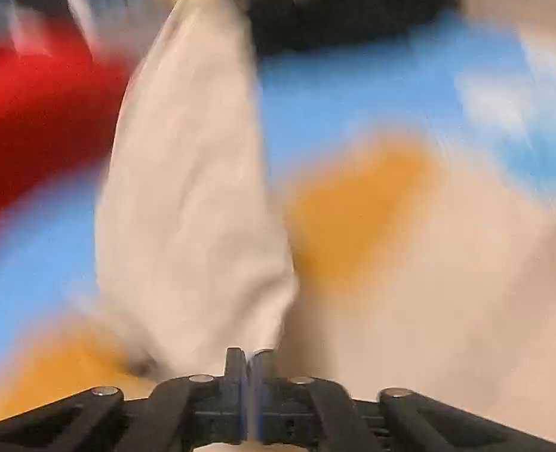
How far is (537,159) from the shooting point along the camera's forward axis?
1.653 ft

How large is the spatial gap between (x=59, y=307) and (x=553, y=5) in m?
1.541

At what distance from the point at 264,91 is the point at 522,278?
641 mm

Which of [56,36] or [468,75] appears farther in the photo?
[468,75]

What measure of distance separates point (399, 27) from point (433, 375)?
0.820 meters

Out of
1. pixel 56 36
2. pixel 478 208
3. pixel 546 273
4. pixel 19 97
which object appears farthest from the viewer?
pixel 56 36

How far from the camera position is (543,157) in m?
0.506

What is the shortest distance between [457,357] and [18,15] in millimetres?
799

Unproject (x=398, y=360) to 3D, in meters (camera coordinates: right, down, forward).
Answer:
(0.087, 0.094, 0.300)

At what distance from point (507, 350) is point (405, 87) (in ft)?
1.871

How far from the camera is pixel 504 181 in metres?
0.478

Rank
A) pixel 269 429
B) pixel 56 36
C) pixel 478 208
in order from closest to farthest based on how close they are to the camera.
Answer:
pixel 269 429 < pixel 478 208 < pixel 56 36

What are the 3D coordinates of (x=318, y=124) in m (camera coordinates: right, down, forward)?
(0.064, -0.158, 0.680)

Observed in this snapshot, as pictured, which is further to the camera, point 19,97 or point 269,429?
point 19,97

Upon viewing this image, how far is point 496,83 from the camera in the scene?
716mm

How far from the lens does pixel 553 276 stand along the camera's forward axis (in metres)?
0.339

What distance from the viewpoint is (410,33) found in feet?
2.922

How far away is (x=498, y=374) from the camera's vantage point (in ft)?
0.905

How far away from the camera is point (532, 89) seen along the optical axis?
0.676 m

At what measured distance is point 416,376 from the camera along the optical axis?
0.287m

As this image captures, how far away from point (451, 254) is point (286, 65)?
0.685 meters

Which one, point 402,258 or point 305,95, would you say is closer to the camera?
point 402,258

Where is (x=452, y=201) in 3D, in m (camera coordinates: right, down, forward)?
(0.185, -0.027, 0.448)
